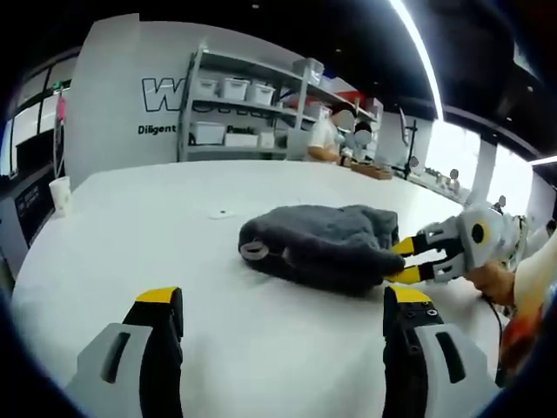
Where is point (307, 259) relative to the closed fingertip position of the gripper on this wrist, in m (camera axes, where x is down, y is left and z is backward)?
(0.007, -0.031, -0.079)

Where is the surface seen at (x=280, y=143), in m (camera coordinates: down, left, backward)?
(-1.080, 0.028, -2.899)

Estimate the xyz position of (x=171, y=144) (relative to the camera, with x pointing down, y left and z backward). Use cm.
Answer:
(-87.4, 149.7, -204.6)

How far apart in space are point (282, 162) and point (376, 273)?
99.5 cm

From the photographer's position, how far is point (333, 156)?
1435mm

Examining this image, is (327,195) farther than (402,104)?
No

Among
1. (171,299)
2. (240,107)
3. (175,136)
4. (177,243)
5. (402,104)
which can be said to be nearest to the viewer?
(171,299)

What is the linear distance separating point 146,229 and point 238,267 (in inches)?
7.39

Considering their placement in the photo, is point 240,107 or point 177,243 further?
point 240,107

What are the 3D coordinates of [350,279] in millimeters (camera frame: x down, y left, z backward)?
(84, -80, -197)

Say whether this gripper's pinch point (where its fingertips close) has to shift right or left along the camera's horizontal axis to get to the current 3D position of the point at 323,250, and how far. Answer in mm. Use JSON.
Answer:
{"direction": "right", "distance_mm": 48}

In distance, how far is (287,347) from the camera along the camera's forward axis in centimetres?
13.5

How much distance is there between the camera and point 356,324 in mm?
163

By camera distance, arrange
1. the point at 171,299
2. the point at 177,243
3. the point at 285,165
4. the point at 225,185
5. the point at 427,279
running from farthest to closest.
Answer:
the point at 285,165
the point at 225,185
the point at 177,243
the point at 427,279
the point at 171,299

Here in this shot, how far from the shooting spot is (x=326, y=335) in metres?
0.150

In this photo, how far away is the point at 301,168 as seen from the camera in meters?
1.004

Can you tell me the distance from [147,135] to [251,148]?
4.806 feet

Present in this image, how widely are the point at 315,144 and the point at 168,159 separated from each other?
1.944m

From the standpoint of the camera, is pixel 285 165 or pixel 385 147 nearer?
pixel 285 165

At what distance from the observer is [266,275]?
8.83 inches

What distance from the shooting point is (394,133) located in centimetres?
477.6

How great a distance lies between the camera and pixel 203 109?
2128 mm

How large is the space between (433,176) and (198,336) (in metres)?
4.105

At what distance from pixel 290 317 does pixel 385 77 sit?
5.146 metres

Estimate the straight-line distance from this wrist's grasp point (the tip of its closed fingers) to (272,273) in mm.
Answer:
110

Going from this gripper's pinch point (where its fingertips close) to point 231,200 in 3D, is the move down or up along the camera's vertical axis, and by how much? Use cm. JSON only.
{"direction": "up", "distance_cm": 7.1}

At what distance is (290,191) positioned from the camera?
57.8 centimetres
